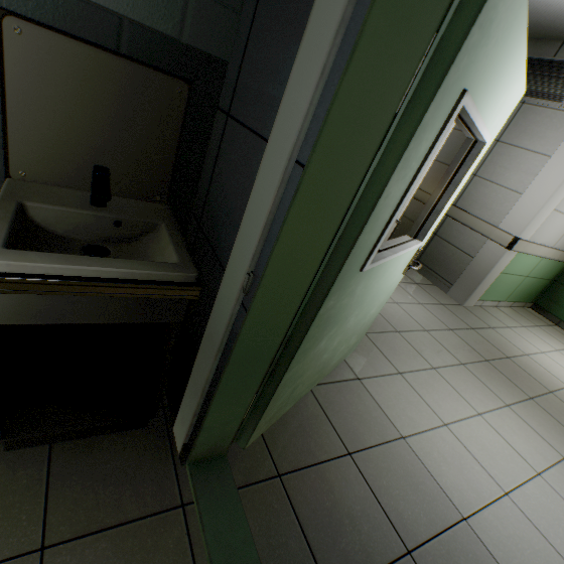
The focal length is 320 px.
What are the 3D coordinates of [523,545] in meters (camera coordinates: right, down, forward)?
(1.35, 1.48, 1.86)

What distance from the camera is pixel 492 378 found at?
337cm

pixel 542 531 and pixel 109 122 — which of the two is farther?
pixel 542 531

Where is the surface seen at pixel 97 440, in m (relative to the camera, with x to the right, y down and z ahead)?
(-0.86, 0.74, 1.44)

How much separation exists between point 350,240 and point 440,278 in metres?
4.68

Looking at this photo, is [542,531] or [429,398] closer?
[542,531]

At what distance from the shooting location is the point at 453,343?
371cm

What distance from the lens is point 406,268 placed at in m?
2.27

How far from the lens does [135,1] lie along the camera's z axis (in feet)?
3.57

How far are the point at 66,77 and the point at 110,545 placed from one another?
1.70 meters

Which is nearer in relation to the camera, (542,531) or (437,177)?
(542,531)

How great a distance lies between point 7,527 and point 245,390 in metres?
0.96

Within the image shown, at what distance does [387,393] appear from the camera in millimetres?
2531

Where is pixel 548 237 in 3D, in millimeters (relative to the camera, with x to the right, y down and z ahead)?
(3792, -633, 4808)

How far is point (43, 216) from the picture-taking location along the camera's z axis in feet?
3.64

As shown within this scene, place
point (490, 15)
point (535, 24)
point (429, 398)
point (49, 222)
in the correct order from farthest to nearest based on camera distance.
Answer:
point (535, 24) → point (429, 398) → point (49, 222) → point (490, 15)

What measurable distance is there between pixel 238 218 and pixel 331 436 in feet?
4.94

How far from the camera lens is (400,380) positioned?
2741mm

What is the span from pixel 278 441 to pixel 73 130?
177 centimetres

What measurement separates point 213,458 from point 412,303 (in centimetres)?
342

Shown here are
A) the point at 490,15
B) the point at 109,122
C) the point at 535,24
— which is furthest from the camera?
the point at 535,24

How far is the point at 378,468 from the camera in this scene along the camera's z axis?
75.2 inches

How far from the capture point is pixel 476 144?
1830 millimetres
